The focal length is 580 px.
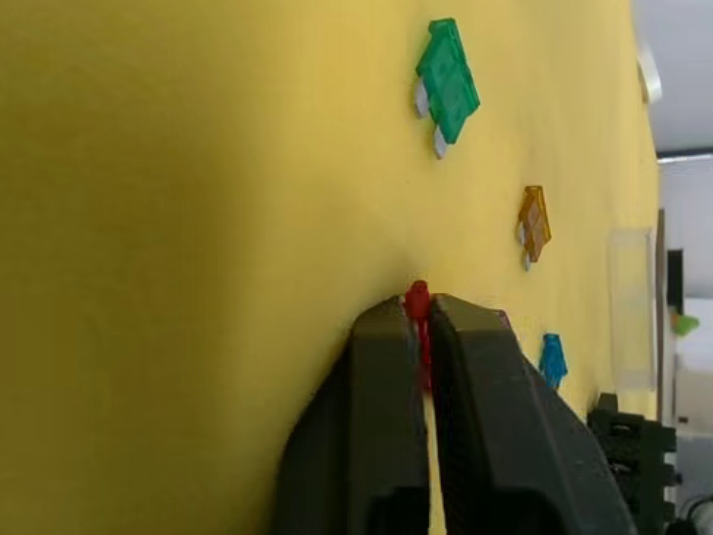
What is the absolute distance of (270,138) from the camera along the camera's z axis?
0.070 m

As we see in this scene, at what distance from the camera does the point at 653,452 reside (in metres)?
0.242

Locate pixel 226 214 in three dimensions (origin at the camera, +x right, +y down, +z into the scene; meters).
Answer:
(-0.015, -0.006, 0.064)

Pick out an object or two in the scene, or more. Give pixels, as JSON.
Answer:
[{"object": "red fuse", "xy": [417, 311]}]

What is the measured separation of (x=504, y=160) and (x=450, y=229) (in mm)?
46

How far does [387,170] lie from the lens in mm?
97

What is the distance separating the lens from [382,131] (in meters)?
0.096

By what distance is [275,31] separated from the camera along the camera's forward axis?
7.2 centimetres

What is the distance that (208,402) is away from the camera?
0.062 meters

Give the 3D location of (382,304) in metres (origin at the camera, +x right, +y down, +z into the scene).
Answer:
(0.004, 0.006, 0.093)

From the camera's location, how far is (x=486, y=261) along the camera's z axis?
0.143m

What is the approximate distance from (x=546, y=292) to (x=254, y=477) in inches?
6.05

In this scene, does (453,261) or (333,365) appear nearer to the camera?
(333,365)

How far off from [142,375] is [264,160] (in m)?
0.029

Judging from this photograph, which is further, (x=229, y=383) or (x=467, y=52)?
(x=467, y=52)

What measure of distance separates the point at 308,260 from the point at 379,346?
1.5 cm

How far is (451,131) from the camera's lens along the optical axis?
113 mm

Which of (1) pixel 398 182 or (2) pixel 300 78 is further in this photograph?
(1) pixel 398 182
